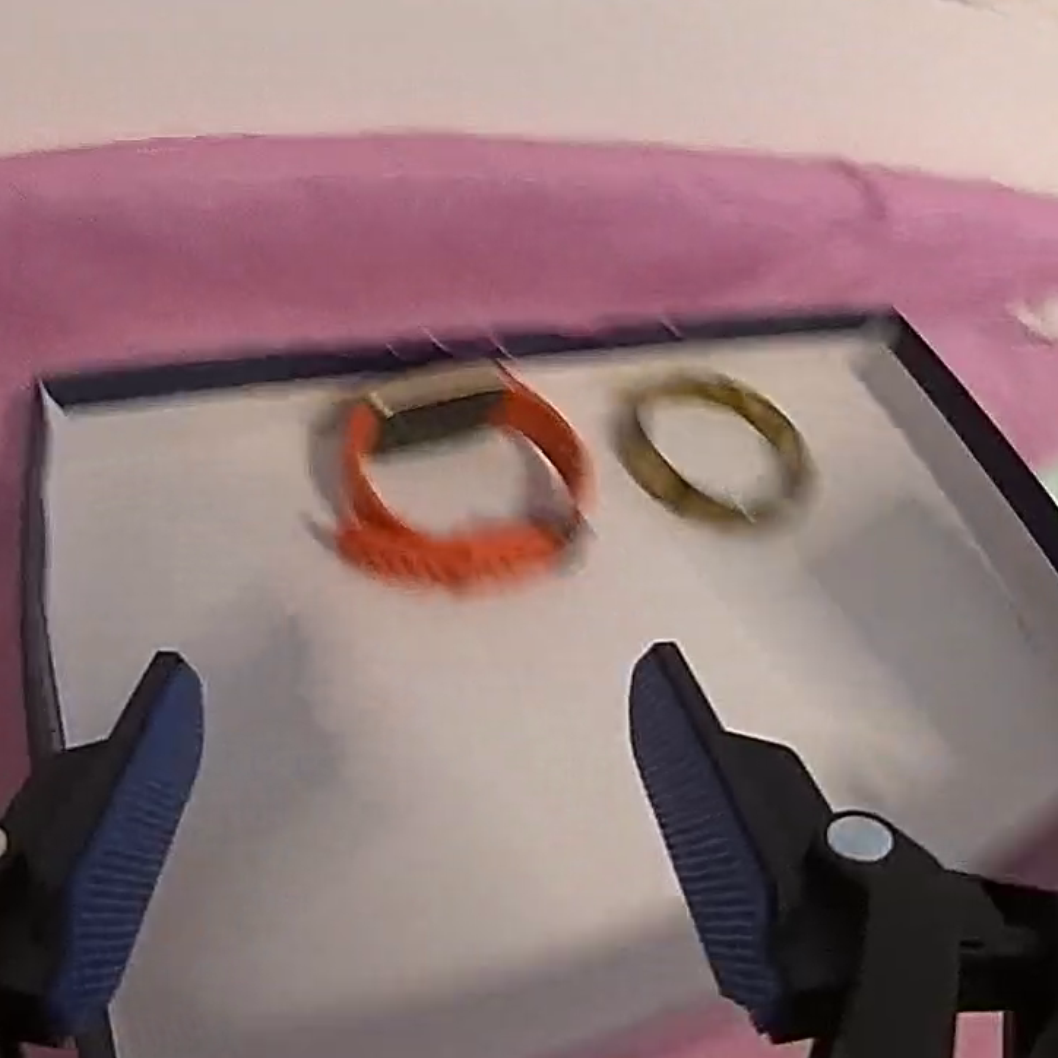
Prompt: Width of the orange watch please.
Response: 69 mm

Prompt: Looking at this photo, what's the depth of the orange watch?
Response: 247 mm

